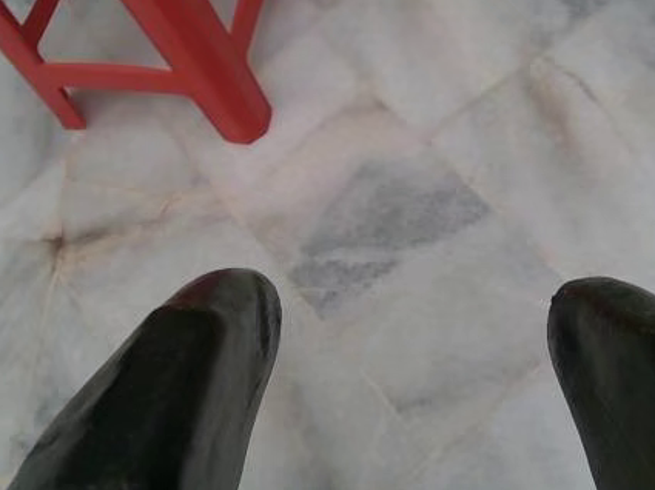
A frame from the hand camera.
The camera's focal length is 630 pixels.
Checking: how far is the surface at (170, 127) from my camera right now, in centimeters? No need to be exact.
93 cm.
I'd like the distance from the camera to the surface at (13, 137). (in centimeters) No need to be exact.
99 cm.
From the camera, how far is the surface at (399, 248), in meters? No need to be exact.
0.77 m.
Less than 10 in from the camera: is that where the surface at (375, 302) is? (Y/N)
N.
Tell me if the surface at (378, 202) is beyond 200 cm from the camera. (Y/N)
N.
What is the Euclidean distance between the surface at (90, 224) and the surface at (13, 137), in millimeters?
223 mm.
